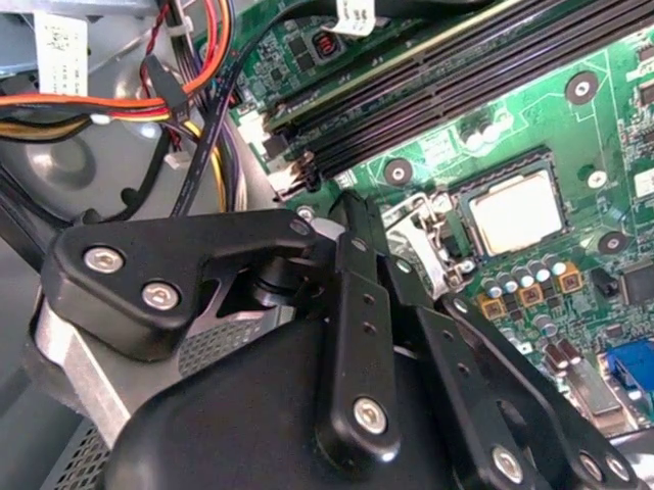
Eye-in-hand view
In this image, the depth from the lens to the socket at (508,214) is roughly 17.1 centimeters.
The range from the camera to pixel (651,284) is 19.3 centimeters.
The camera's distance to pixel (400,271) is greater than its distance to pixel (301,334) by 4.1 centimeters.
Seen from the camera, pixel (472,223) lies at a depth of 17.4 centimeters.
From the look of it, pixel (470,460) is 6.5 centimeters from the camera.
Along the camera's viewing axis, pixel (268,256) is 10.6 centimeters out.
